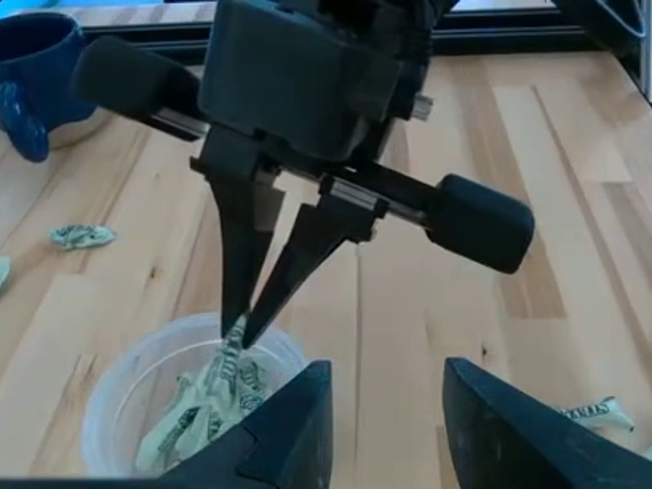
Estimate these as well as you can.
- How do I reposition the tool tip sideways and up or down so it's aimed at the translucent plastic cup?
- 12 cm to the left, 8 cm down.
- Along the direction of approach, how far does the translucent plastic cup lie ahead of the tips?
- 13 cm.
